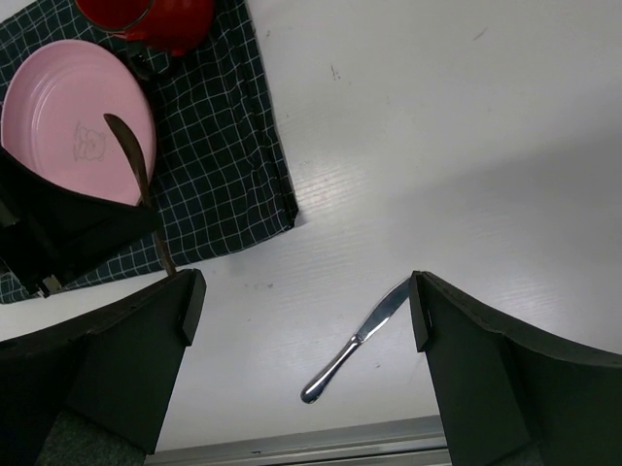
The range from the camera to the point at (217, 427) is 43.9 cm.
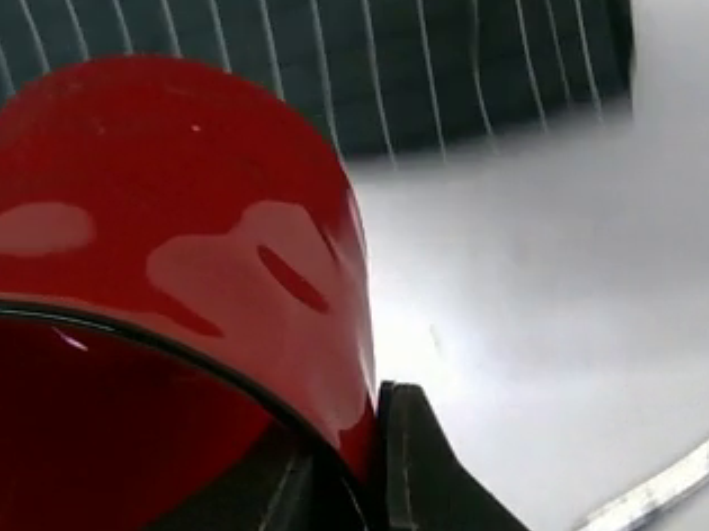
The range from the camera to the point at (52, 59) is 31.3 cm.
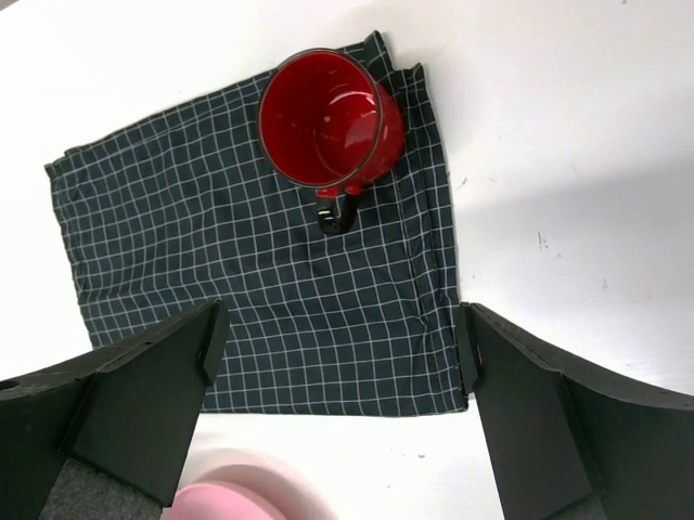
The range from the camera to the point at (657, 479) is 5.7 cm.
